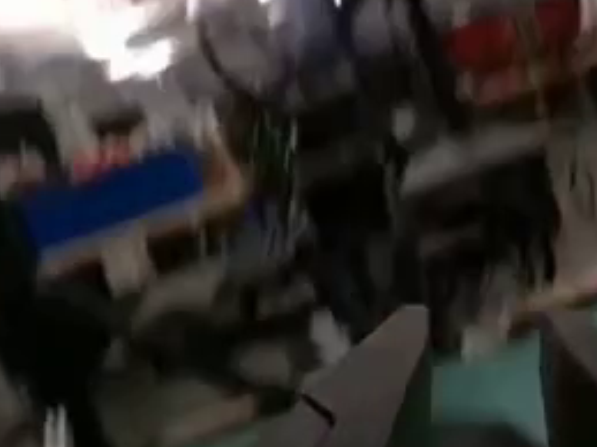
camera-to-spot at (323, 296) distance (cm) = 52.6
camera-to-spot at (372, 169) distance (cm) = 51.8
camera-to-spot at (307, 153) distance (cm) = 53.1
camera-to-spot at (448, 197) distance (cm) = 52.5
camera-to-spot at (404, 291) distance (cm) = 53.8
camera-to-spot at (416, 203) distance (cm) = 52.4
